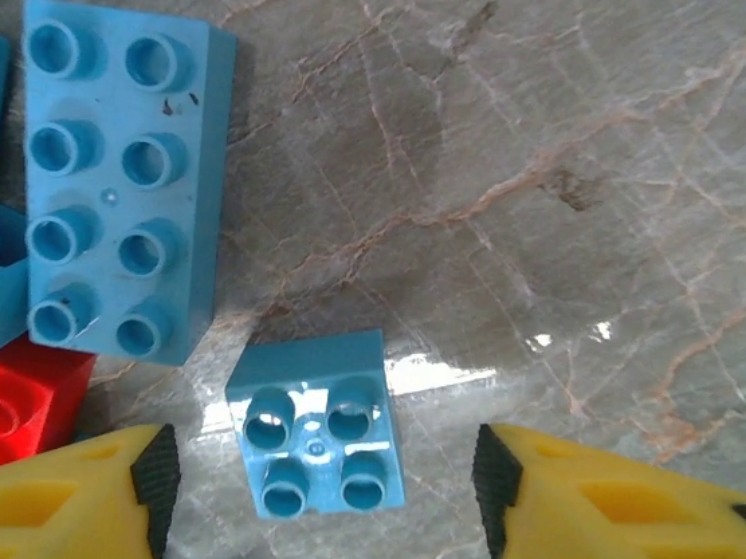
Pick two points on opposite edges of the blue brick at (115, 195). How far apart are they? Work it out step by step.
Actual size ≈ 6.2 cm
Opposite edges: (102, 353), (131, 12)
Size in the image = √((131 − 102)² + (353 − 12)²) = 342 px
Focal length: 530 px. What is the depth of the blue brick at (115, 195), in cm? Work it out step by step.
Distance = focal length × actual size / size in the image = 530 × 6.2 / 342 = 9.6 cm
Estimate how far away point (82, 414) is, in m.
0.130
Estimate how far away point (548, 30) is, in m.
0.098
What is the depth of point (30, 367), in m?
0.109
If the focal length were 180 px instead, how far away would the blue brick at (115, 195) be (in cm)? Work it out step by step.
Distance = focal length × actual size / size in the image = 180 × 6.2 / 342 = 3.3 cm
